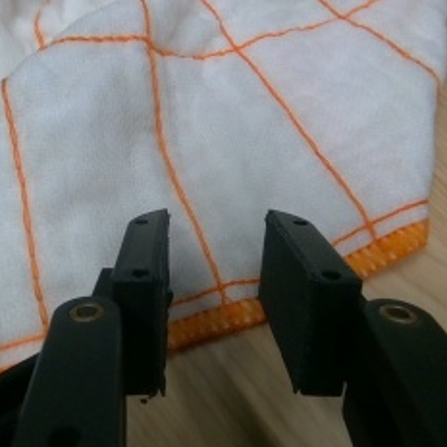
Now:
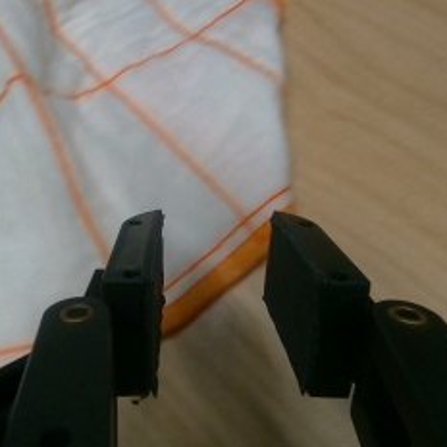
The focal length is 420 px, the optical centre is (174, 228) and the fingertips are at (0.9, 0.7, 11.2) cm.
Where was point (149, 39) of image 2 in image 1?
[293, 11]
